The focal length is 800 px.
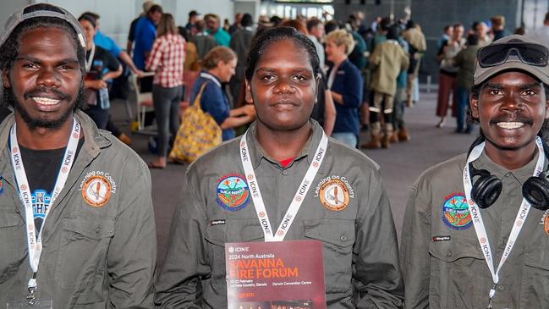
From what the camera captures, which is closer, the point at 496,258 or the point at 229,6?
the point at 496,258

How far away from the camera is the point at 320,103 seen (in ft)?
21.8

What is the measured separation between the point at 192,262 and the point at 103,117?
592cm

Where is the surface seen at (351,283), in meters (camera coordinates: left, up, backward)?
(-0.28, -0.46, -2.88)

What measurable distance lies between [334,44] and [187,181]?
226 inches

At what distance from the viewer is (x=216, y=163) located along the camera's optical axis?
2908 mm

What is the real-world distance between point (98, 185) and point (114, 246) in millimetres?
224

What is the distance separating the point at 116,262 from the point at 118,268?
0.02m

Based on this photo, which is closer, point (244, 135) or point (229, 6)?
point (244, 135)

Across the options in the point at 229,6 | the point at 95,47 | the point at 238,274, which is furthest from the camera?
the point at 229,6

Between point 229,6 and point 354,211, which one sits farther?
point 229,6

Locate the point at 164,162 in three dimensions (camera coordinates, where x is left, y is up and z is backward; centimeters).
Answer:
(148, -11, -1077)

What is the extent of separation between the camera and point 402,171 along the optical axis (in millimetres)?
11211

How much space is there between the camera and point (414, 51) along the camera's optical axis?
1778 cm

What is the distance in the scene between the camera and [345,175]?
286 cm

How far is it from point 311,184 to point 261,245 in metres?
0.29

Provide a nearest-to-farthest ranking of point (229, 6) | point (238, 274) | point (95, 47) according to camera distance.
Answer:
point (238, 274)
point (95, 47)
point (229, 6)

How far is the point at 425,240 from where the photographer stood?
297cm

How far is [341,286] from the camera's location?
2.79 m

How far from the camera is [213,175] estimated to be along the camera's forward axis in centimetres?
289

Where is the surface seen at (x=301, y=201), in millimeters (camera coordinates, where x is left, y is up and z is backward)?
(-95, -164, -2811)

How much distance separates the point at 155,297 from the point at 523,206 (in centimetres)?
136

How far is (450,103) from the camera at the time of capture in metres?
20.4
